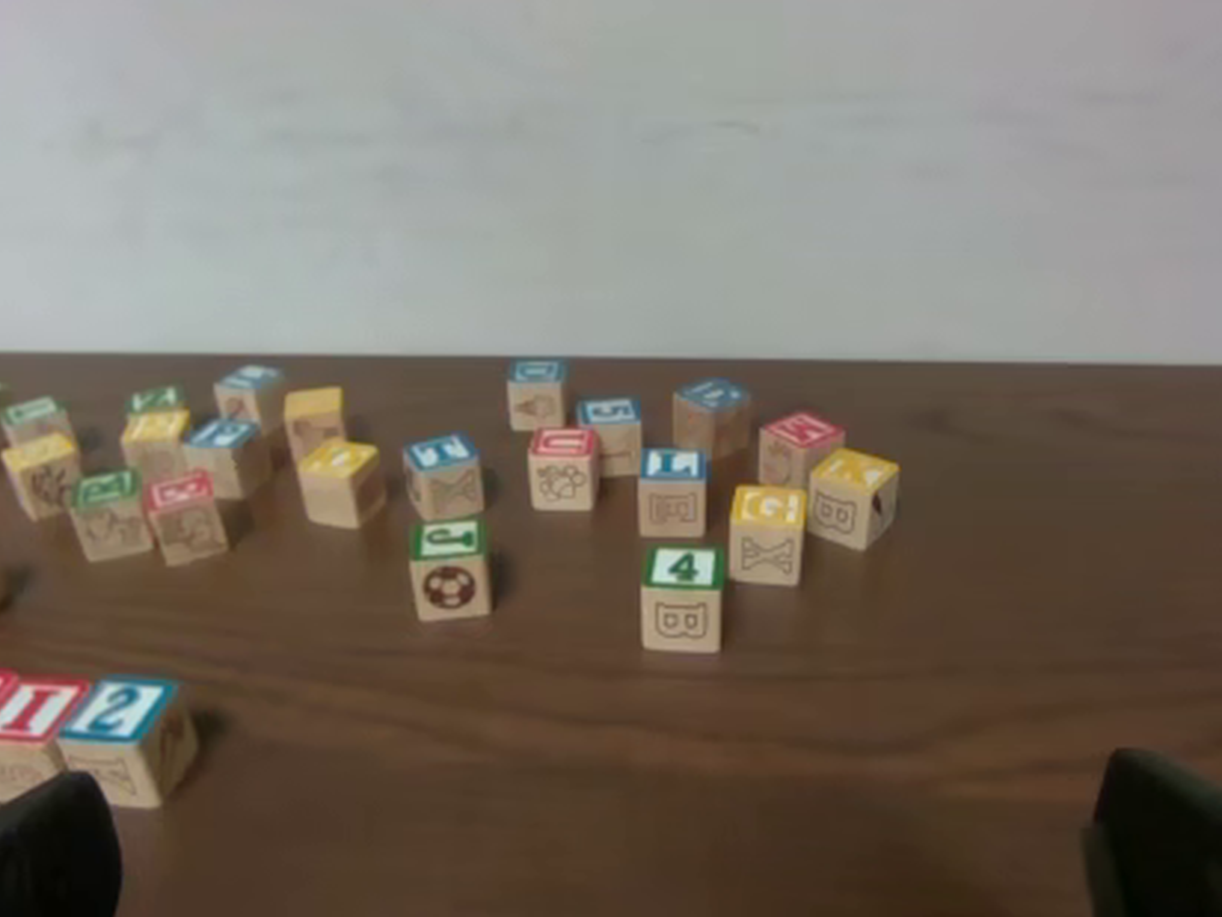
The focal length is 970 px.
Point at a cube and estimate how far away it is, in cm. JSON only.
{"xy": [852, 479], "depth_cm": 42.0}
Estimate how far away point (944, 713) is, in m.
0.341
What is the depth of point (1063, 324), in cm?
58.2
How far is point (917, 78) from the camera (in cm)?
52.2
